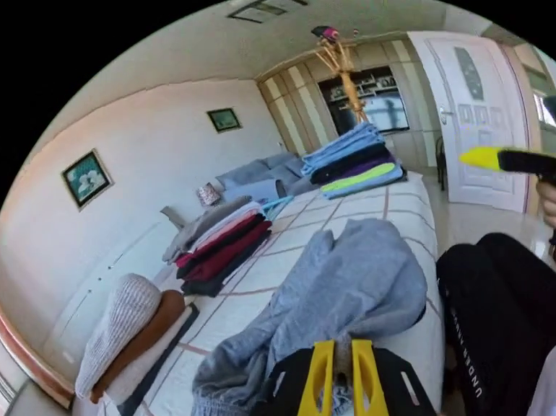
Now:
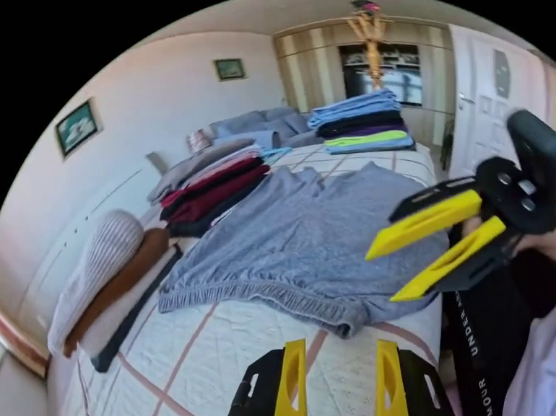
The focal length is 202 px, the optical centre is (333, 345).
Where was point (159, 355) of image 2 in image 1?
[178, 408]
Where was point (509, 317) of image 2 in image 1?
[513, 353]
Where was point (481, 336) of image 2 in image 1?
[485, 376]
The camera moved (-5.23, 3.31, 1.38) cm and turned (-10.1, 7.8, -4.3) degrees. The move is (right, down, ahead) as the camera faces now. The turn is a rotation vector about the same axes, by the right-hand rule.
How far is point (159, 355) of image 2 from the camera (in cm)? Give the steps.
Same point in image 1: (178, 408)
Lens distortion: too large to triangulate
Estimated depth ≈ 30.9 cm
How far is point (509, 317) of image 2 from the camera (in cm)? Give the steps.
Same point in image 1: (513, 353)
Lens distortion: too large to triangulate
Estimated depth ≈ 26.1 cm
